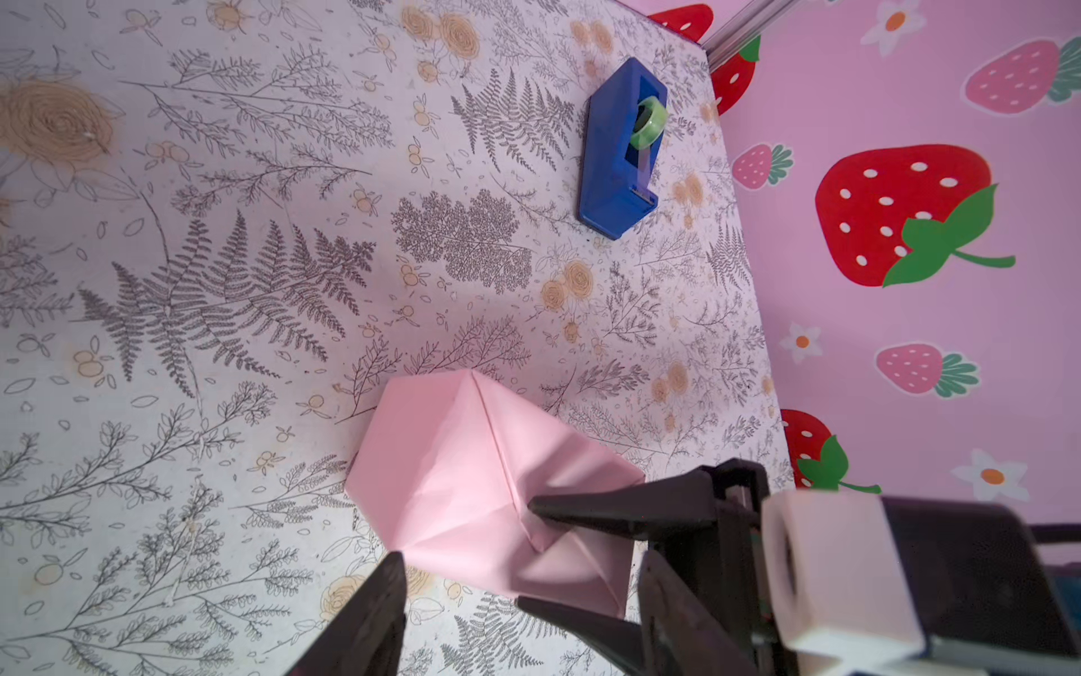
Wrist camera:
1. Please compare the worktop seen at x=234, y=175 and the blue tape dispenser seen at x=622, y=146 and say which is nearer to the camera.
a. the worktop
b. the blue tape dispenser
a
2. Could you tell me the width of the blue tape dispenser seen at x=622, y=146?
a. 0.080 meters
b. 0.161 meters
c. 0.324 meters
a
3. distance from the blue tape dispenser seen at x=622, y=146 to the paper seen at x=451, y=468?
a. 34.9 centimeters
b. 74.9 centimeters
a
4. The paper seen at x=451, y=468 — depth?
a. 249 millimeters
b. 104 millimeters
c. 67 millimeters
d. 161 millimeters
d
